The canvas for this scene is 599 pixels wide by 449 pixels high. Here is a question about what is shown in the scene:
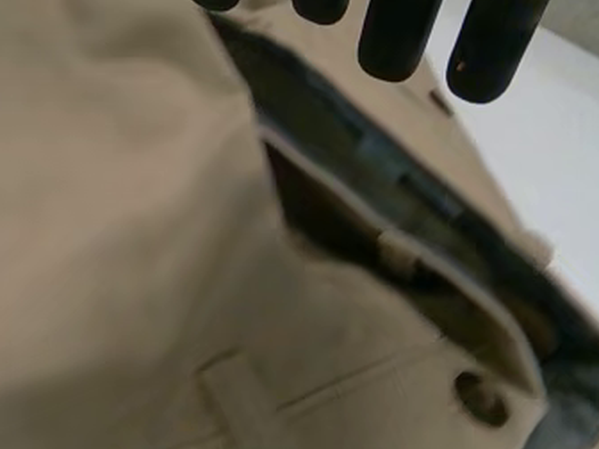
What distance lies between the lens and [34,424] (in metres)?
0.181

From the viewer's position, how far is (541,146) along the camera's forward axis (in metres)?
0.478

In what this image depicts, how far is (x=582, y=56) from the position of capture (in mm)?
753

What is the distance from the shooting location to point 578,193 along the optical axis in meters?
0.437

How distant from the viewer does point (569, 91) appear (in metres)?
0.617

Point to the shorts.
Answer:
(114, 309)

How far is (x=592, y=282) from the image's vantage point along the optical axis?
1.166ft
